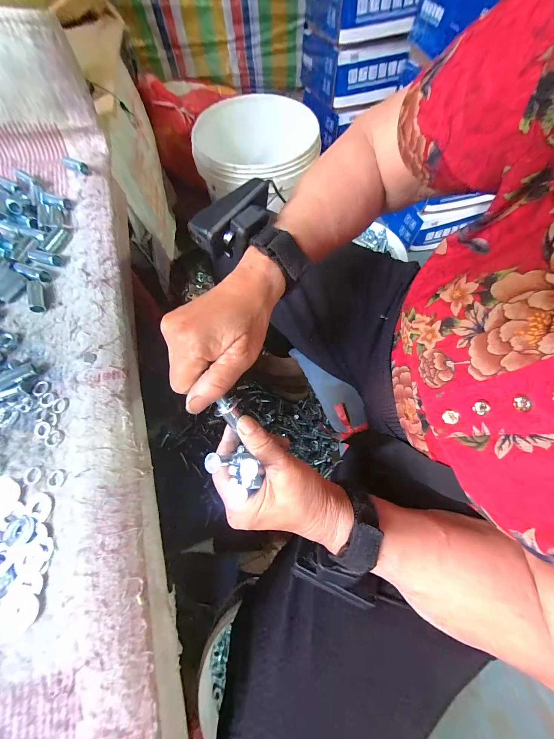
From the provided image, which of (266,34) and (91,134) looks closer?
(91,134)

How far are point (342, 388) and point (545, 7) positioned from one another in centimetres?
36.3

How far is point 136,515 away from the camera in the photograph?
0.21 m

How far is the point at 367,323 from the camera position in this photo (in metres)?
0.36

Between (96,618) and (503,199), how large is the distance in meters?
0.40

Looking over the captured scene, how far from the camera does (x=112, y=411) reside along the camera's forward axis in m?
0.24

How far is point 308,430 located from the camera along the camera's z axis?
663 mm

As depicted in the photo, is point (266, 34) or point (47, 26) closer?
point (47, 26)

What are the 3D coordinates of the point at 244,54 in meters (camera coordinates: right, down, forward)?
(-0.111, -1.073, 0.892)

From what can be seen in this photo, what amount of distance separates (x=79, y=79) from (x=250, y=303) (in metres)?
0.42

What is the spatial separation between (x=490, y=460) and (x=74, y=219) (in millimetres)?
492

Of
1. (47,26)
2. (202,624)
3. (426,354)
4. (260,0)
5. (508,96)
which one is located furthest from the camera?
(260,0)

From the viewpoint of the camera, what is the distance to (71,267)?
0.965 ft

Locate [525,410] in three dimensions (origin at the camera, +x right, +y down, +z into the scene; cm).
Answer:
(16.9, 2.8, 17.8)

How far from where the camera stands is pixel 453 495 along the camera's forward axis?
250mm

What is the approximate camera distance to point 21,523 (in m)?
0.20

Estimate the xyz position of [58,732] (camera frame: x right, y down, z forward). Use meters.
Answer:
(-0.133, 0.221, 0.159)

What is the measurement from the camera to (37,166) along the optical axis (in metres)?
0.35

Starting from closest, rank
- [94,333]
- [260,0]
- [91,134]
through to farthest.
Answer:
[94,333], [91,134], [260,0]

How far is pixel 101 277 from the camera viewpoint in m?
0.29

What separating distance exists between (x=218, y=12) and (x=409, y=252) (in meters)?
0.97

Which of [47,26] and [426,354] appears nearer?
[426,354]

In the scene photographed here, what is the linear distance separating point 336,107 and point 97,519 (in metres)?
1.14
